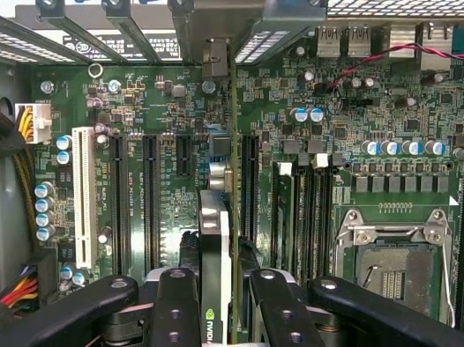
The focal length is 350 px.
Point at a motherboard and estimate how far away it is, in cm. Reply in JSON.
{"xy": [350, 171], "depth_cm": 22.0}
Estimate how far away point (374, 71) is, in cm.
21.4
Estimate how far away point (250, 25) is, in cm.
11.7
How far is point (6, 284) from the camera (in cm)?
19.9
